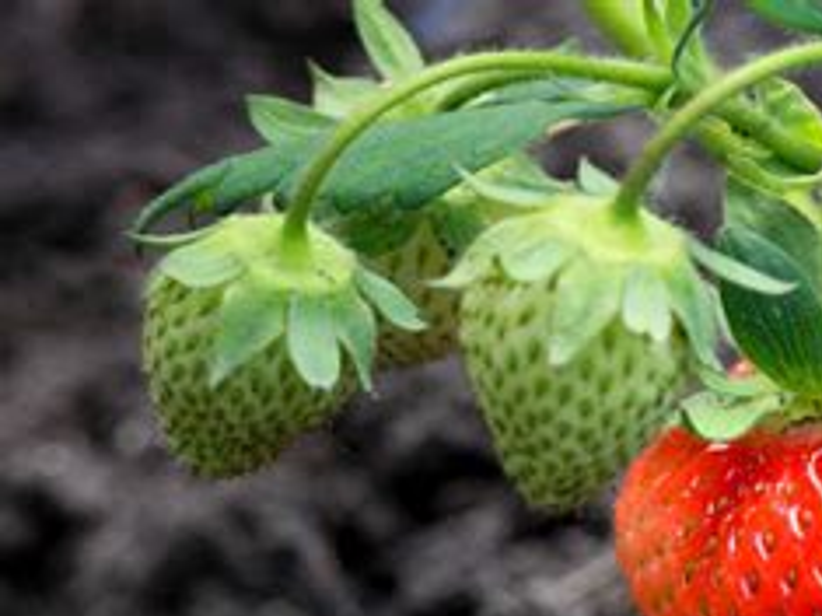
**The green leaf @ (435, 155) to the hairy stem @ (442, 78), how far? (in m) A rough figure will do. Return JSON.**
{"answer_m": 0.01}

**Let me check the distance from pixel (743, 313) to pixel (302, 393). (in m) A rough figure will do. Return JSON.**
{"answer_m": 0.04}

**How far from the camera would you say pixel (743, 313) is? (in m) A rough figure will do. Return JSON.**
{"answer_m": 0.36}

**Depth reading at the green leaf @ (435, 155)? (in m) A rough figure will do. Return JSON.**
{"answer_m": 0.36}

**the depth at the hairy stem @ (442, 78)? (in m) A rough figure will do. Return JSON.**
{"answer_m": 0.35}

